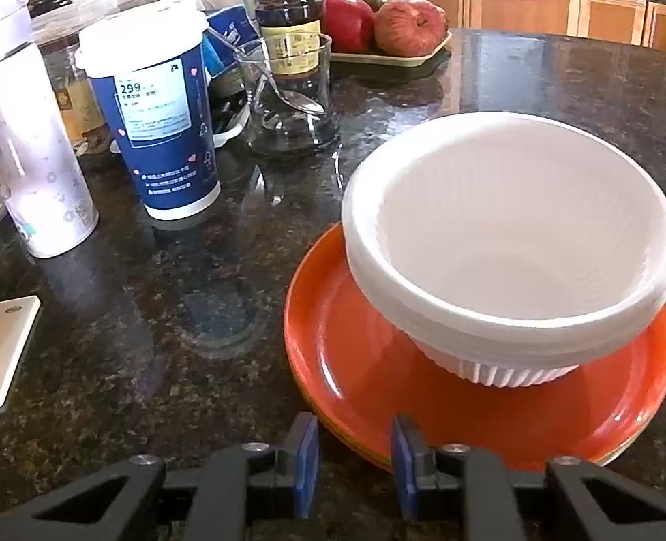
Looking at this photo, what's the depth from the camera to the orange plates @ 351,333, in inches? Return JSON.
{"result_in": 9.8}

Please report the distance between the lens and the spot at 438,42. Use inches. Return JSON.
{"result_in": 21.6}

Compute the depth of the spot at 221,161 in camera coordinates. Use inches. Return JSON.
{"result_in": 16.7}

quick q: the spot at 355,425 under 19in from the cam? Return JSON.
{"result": true}

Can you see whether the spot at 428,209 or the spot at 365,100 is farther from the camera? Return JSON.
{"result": "spot at 365,100"}

